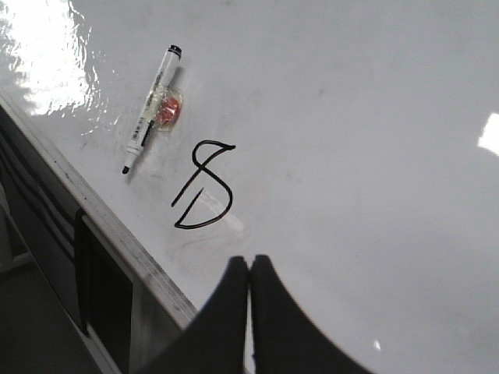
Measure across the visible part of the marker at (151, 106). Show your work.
Actual size ≈ 13.8 cm
Edge pixels: (124, 174), (176, 46)
Apparent size = √((176 - 124)² + (174 - 46)²) = 138 px
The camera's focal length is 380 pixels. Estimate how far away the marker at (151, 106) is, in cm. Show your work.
Depth = focal length · actual size / apparent size = 380 · 13.8 / 138 = 38.0 cm
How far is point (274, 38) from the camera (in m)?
0.37
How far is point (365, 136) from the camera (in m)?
0.29
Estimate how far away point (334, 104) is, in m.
0.31
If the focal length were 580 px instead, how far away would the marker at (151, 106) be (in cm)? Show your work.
Depth = focal length · actual size / apparent size = 580 · 13.8 / 138 = 58.0 cm
